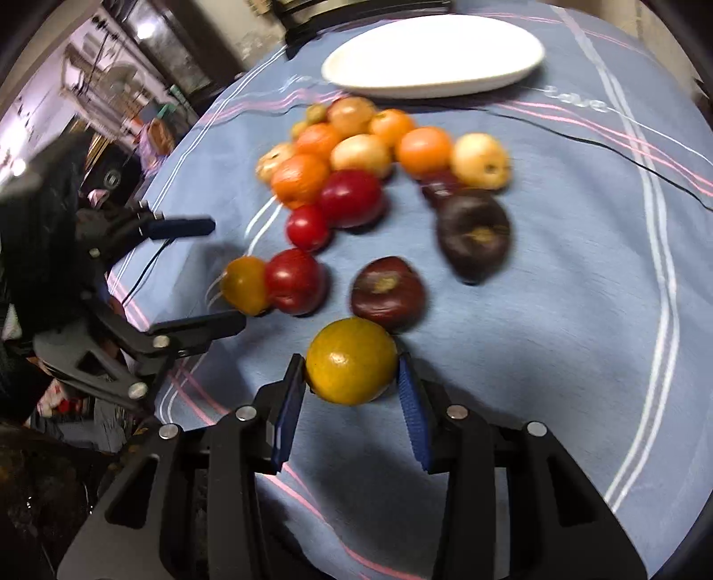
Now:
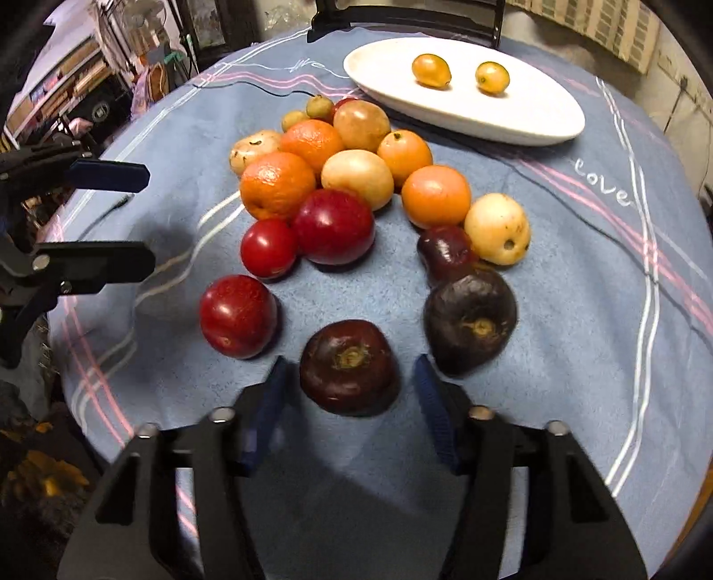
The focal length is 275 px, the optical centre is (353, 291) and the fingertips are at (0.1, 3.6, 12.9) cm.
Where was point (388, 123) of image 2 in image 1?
[374, 109]
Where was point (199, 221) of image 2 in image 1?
[246, 229]
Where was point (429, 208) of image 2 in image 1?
[420, 161]
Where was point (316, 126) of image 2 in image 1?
[317, 129]
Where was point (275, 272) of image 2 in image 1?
[316, 243]
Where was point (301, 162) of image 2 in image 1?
[313, 158]
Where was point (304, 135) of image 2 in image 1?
[310, 139]
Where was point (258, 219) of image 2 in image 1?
[292, 209]
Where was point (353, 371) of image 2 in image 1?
[390, 291]
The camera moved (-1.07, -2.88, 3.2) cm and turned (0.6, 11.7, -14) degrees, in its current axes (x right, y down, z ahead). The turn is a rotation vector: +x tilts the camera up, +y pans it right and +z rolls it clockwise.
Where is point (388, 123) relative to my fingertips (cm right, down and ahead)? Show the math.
Match in image 1: (374, 109)
Lens distortion: too large to triangulate
Depth ≈ 15.7 cm
Right of the camera ≈ 2.4 cm
Down from the camera ≈ -11.1 cm
From the fingertips = (right, down, depth) − fingertips = (2.4, -11.1, 15.7) − (0.1, 3.6, 12.9) = (2.3, -14.7, 2.8) cm
Would the fingertips close on that exact spot? no
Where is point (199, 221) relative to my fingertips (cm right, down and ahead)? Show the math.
Match in image 1: (246, 229)
Lens distortion: large, but it mostly cancels out here
Corrected for the turn = (246, 229) rotated by (-0.6, -11.7, 14) degrees = (196, 192)
Shift in y = 192 − 221 = -29 px
Pixels from centre = 192 − 291 = -99 px
Depth = (focal length × move down − pixels from centre × move ahead) ÷ shift = (275 × (-2.88) − (-99) × 3.2) ÷ (-29) = (-792 − (-316.8)) ÷ (-29) = -475.2 ÷ (-29) = 16.4 cm
Right of the camera ≈ -10.6 cm
Down from the camera ≈ -4.8 cm
From the fingertips = (right, down, depth) − fingertips = (-10.6, -4.8, 16.4) − (0.1, 3.6, 12.9) = (-10.7, -8.4, 3.5) cm
Would the fingertips close on that exact spot? no
